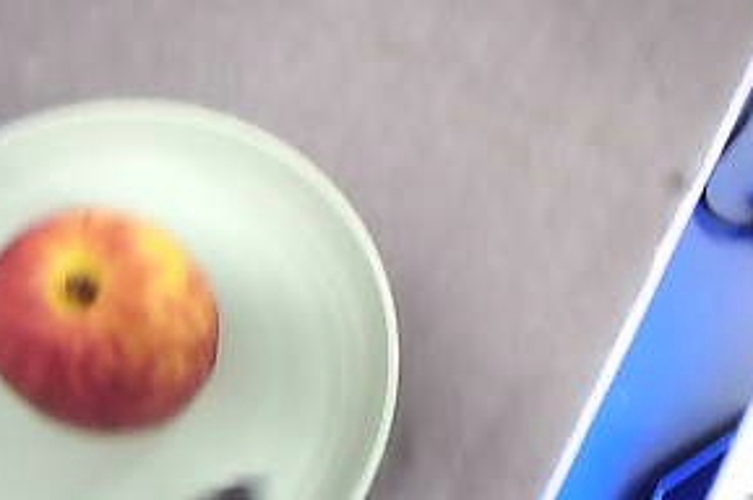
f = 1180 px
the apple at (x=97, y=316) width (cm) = 7.6
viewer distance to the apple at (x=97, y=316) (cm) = 37.1
